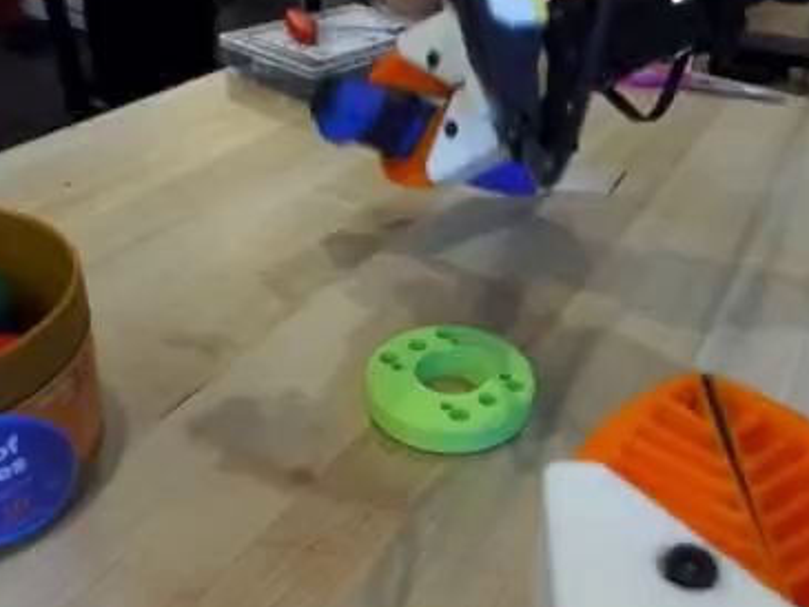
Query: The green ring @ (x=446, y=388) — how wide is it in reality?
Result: 8.6 cm
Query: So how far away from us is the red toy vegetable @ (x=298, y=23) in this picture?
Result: 78.6 cm
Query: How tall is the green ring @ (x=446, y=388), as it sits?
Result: 2.1 cm
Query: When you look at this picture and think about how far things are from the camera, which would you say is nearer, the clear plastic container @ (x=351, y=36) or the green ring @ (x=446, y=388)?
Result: the green ring
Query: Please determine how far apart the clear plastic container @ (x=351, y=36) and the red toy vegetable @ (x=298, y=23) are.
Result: 5.3 cm
